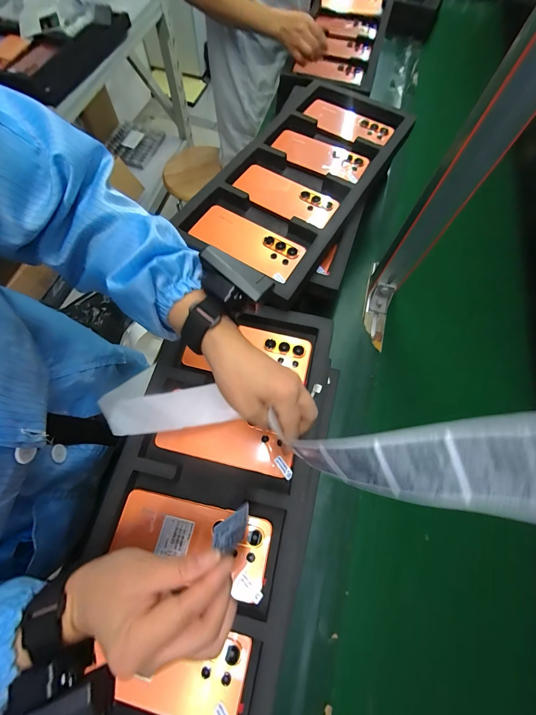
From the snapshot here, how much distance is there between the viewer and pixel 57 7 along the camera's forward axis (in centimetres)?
81.0

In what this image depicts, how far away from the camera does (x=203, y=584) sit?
0.629ft

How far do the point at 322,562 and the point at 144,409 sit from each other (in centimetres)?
32.8

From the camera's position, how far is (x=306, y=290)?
1.536ft

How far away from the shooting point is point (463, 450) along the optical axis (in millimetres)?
150

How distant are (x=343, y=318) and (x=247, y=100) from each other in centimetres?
77.5

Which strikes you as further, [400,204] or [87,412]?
[400,204]

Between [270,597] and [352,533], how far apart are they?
18.1 cm

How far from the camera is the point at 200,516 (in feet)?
1.082

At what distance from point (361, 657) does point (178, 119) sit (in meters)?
1.993

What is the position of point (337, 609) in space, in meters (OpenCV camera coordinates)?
(0.095, 0.343, 0.395)

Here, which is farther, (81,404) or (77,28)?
(77,28)

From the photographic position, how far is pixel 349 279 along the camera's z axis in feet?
2.058

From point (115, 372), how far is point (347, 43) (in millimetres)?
998

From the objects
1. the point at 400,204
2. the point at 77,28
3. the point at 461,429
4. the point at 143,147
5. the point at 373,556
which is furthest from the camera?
the point at 143,147

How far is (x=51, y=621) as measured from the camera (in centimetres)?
19.9

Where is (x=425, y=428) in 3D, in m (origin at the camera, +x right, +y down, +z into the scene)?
(0.085, 0.038, 0.156)

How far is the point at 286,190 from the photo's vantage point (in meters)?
0.472

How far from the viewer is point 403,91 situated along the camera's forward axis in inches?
33.33

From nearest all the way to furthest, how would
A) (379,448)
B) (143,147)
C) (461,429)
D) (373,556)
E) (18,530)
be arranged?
(461,429) → (379,448) → (18,530) → (373,556) → (143,147)

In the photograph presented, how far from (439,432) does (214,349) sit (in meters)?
0.176

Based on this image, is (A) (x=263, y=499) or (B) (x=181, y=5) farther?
(B) (x=181, y=5)

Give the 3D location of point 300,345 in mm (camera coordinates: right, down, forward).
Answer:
(45, -17, 406)
